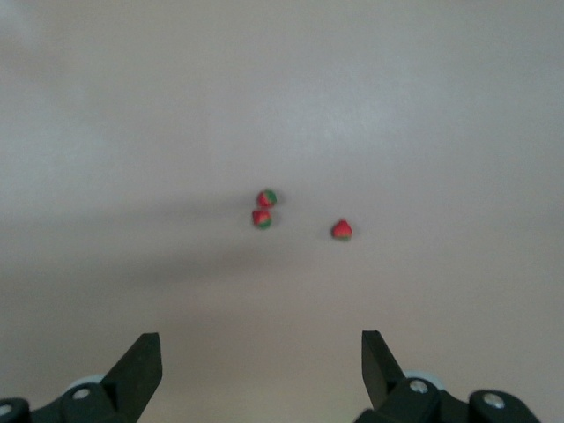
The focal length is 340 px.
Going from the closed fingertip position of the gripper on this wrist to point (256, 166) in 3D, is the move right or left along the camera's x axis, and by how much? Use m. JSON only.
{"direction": "left", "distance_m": 0.035}

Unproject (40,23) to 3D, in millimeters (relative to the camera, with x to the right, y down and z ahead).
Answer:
(-388, -301, 537)

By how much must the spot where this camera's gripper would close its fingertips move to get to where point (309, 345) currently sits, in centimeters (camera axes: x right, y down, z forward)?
(5.9, 18.8, 47.4)

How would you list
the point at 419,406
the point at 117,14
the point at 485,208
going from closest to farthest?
the point at 419,406 → the point at 117,14 → the point at 485,208

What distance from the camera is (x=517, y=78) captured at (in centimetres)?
54.0

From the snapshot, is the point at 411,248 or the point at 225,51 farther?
the point at 411,248

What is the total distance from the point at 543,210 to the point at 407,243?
0.24 meters

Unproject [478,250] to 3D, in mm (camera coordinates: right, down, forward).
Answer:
(341, 67, 596)

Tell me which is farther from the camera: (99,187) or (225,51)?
(99,187)

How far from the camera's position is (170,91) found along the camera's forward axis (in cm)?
55.4

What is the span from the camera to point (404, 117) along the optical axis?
0.56 metres

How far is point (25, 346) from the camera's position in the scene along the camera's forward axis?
0.65 meters

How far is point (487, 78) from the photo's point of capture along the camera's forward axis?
541mm

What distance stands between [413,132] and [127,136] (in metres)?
0.48

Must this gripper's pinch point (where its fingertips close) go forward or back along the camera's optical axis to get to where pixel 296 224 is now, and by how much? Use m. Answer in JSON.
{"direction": "forward", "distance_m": 0.431}

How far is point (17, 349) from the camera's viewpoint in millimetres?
648

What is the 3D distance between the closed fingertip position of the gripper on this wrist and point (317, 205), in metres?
0.44

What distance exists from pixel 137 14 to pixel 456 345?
31.26 inches

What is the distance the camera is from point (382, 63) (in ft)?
1.77

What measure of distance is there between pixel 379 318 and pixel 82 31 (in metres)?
0.70

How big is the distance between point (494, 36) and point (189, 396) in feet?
2.72

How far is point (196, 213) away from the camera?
594 millimetres

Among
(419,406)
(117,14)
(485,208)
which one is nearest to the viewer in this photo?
(419,406)

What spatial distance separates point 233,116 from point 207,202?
15.1 centimetres

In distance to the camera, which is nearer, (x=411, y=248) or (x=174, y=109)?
(x=174, y=109)

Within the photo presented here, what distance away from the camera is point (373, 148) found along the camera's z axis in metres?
0.57

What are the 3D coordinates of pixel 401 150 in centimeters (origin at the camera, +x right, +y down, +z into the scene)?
(19.5, -10.4, 56.6)
